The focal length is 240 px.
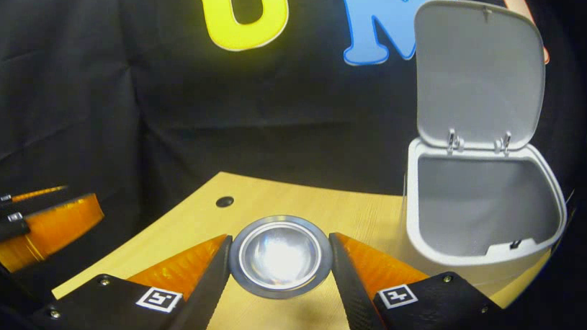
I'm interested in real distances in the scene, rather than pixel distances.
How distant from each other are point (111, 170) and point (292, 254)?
1.030 meters

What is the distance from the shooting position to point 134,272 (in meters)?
0.358

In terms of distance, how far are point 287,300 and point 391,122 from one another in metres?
0.497

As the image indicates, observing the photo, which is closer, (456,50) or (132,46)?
(456,50)

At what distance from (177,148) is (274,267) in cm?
81.6

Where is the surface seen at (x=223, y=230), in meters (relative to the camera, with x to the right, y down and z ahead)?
(-0.158, 0.176, 0.498)

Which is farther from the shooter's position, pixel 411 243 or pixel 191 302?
pixel 411 243

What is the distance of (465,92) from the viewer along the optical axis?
0.645 feet

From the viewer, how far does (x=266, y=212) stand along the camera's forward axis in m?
0.552

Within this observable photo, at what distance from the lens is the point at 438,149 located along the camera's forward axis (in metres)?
0.251

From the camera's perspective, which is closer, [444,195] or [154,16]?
[444,195]

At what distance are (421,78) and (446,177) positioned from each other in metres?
0.153

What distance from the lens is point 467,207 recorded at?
283mm

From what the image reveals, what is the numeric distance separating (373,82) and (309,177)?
0.371 metres

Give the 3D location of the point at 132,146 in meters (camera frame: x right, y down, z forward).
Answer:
(-0.715, -0.074, 0.850)

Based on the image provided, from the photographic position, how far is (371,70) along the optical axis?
47.5 centimetres

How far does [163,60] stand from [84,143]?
20.23 inches

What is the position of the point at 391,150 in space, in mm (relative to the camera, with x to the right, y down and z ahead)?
(260, -39, 573)

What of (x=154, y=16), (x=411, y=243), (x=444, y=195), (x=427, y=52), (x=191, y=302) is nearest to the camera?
(x=191, y=302)

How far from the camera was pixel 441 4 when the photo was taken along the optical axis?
0.450 ft

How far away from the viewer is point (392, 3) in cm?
35.3

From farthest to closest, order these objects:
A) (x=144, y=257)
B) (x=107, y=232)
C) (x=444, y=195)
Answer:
(x=107, y=232)
(x=144, y=257)
(x=444, y=195)

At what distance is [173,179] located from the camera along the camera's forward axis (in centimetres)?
91.5
